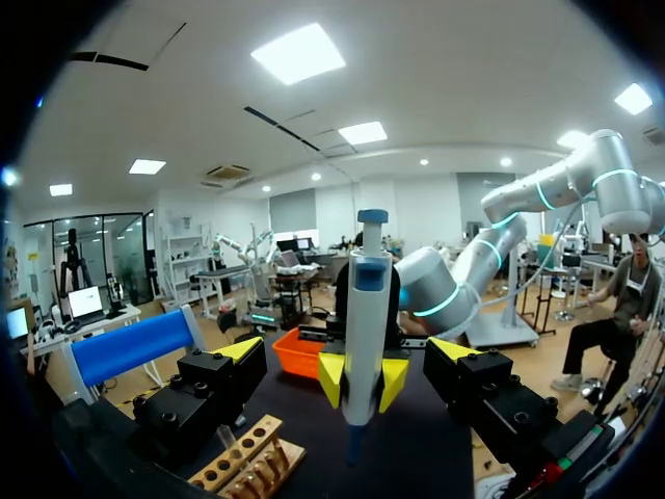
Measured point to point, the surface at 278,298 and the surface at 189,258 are 8.3 feet apart.
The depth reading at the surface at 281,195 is 20.4 feet.
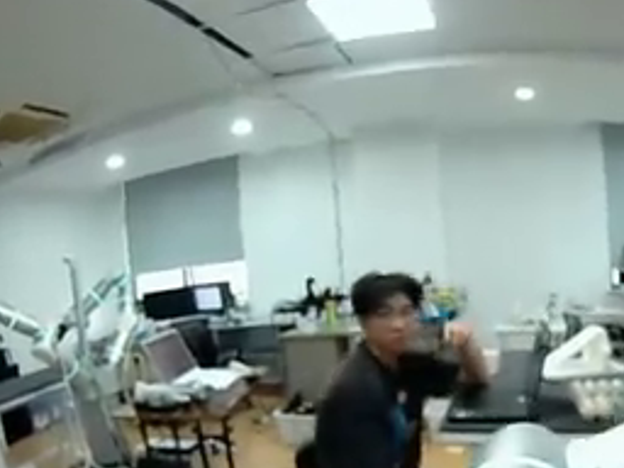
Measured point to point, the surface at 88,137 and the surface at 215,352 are 7.6 feet apart.
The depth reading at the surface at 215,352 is 15.6 feet.
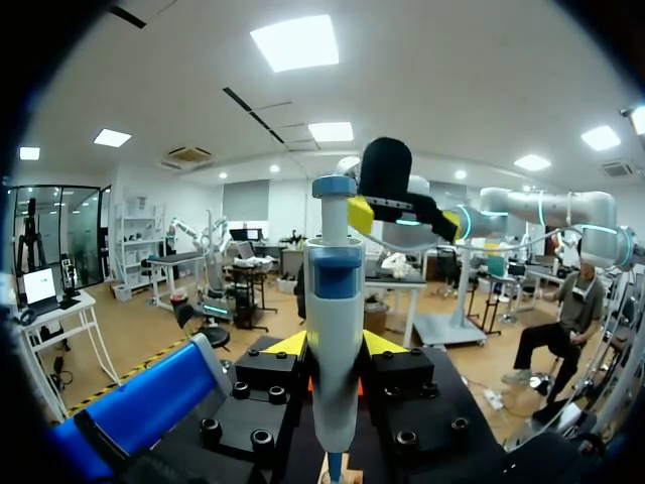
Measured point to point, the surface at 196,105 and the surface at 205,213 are 13.6 feet apart.
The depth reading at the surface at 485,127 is 6.3 feet.
